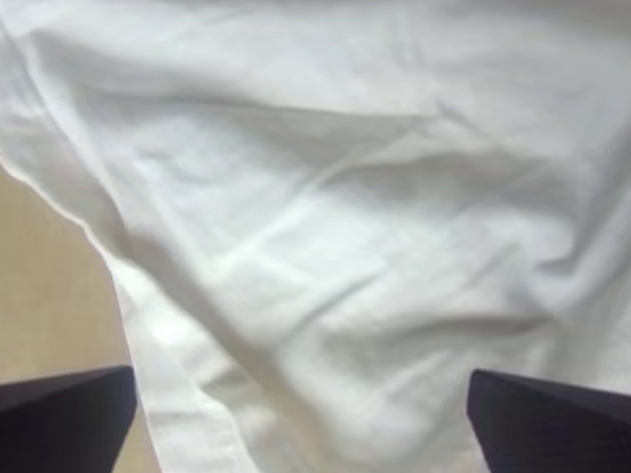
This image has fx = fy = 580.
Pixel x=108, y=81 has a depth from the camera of 0.23 metres.
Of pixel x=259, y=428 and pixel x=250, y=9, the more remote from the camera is pixel x=250, y=9.
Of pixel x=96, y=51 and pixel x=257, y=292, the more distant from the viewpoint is pixel x=96, y=51.
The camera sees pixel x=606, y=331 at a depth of 0.20 metres.
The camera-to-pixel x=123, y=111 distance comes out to 0.22 metres.
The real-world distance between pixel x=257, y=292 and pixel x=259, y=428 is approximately 0.05 metres.
